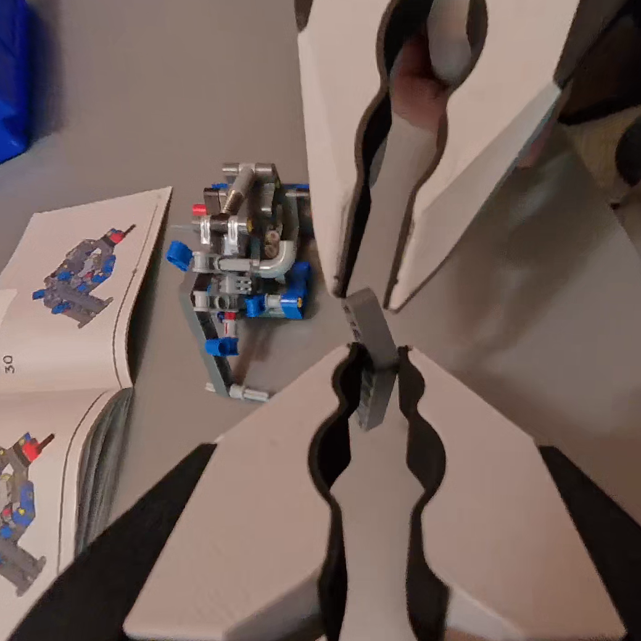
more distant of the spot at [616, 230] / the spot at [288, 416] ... The spot at [616, 230].
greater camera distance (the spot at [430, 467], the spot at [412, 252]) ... The spot at [412, 252].
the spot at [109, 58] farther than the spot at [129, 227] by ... 10.3 centimetres.
